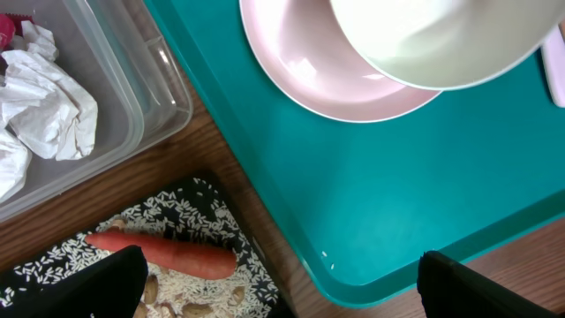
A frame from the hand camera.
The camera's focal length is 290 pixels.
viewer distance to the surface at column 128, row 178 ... 0.26 metres
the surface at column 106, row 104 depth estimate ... 0.23 metres
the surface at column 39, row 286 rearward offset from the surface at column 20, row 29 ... 0.08 metres
